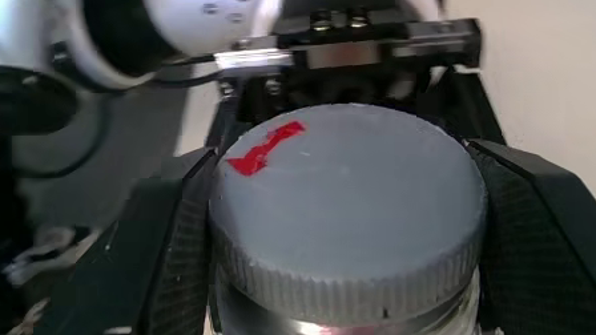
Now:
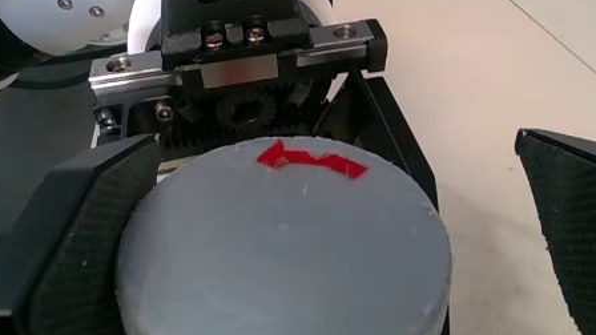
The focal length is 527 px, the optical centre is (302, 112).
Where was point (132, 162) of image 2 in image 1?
on the gripper
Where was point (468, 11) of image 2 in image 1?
out of view
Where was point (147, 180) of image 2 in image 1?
on the gripper
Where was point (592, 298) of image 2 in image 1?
on the gripper
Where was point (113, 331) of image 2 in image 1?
on the gripper
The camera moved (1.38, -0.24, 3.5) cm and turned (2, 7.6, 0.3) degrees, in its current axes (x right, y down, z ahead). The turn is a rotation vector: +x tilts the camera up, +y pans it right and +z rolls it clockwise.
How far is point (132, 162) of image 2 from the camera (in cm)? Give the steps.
Match in image 1: it moves with the camera, so can't triangulate
Estimated depth ≈ 8.5 cm
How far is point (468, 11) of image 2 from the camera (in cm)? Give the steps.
Match in image 1: out of view, so can't triangulate
Estimated depth ≈ 51.9 cm
